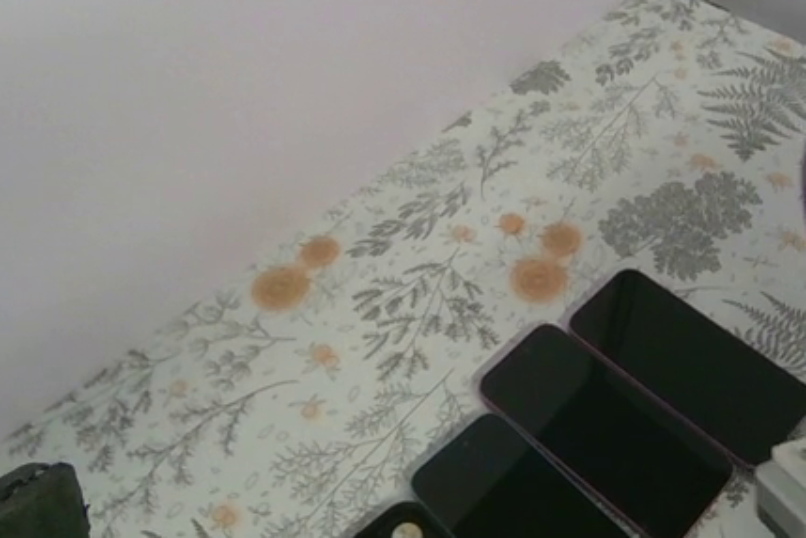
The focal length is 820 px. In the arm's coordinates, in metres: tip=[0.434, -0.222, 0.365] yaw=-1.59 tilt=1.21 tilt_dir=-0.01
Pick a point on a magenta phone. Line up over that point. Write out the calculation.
Magenta phone: at (579, 409)
Going straight down, the gripper lands: below the picture
Error right in the picture ≈ 0.056 m
Error up in the picture ≈ 0.217 m
Picture right, in the arm's axes = (cos(yaw), sin(yaw)) = (cos(-1.59), sin(-1.59)) = (-0.019, -1.000)
Picture up, in the arm's axes = (-sin(yaw), cos(yaw)) = (1.000, -0.019)
Move = error right × picture right + error up × picture up = 0.056 × (-0.019, -1.000) + 0.217 × (1.000, -0.019) = (0.216, -0.060) m
Target = tip + move = (0.434, -0.222) + (0.216, -0.060) = (0.650, -0.282) m
Length of the move = √(0.216² + (-0.060)²) = 0.224 m
Lined up before the move (within 0.02 m)? 0.224 ≥ 0.02, so no
